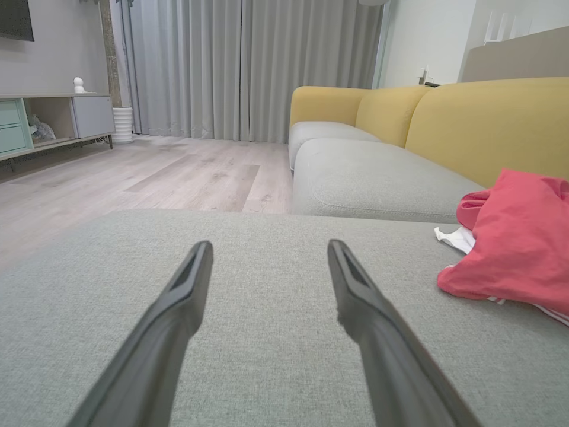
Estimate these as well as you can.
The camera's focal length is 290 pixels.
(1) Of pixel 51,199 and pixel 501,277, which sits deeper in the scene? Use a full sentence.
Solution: Of pixel 51,199 and pixel 501,277, the one sitting further away is pixel 51,199.
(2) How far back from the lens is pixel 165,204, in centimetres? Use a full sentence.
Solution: The depth of pixel 165,204 is 147 cm.
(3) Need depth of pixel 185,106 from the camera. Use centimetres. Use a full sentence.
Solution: Pixel 185,106 appears at a camera distance of 350 cm.
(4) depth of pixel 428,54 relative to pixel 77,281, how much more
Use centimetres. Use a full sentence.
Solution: The front-to-back separation from pixel 77,281 back to pixel 428,54 is 181 cm.
